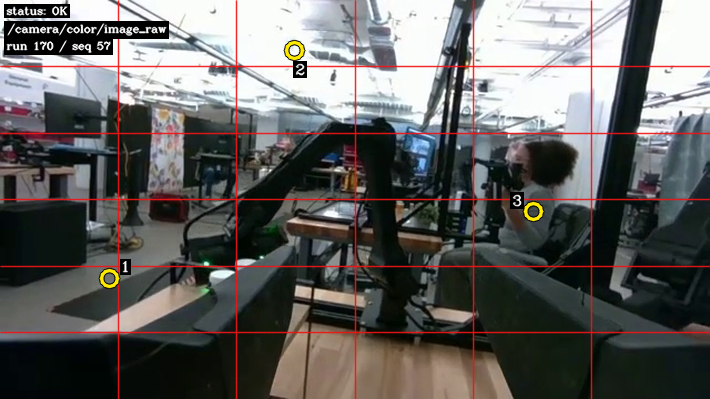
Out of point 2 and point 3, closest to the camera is point 3.
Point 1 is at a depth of 2.74m.
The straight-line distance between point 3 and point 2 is 4.25m.
